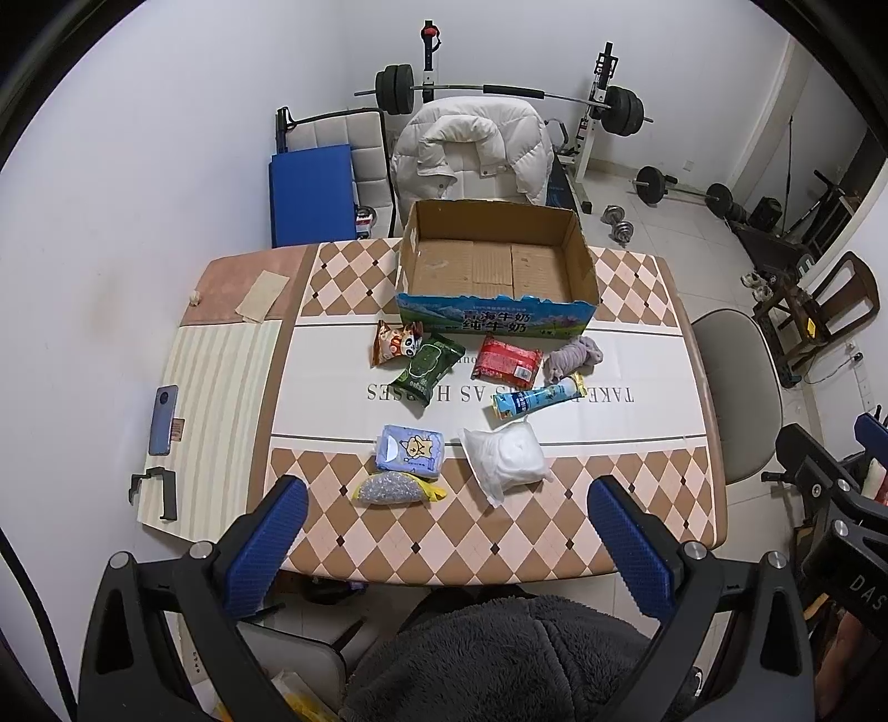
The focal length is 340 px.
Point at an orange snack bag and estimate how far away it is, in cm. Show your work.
Location: (392, 343)
Opposite edges: (374, 342), (420, 345)
Apparent size = √((420 - 374)² + (345 - 342)²) = 46 px
True size ≈ 7.5 cm
Distance = focal length × true size / apparent size = 340 × 7.5 / 46 = 55.4 cm
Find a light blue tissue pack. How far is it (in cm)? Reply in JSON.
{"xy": [410, 451], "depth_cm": 47.7}
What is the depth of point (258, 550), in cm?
7.4
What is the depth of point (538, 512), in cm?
45.4
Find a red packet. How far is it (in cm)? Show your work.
Location: (510, 360)
Opposite edges: (477, 356), (537, 373)
Apparent size = √((537 - 477)² + (373 - 356)²) = 62 px
True size ≈ 10.0 cm
Distance = focal length × true size / apparent size = 340 × 10.0 / 62 = 54.8 cm
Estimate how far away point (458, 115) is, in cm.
81.2
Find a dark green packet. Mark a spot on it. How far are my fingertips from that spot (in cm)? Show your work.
Where the fingertips would meet: at (441, 467), depth ≈ 13.1 cm
Dark green packet: at (427, 369), depth ≈ 52.3 cm
Forward = object depth - fingertip depth = 52.3 - 13.1 = 39.2 cm
Right of the fingertips ≈ -2.2 cm
Down from the fingertips ≈ -4.8 cm
Straight-line distance = √(forward² + right² + down²) = √(39.2² + (-2.2)² + (-4.8)²) = 39.6 cm
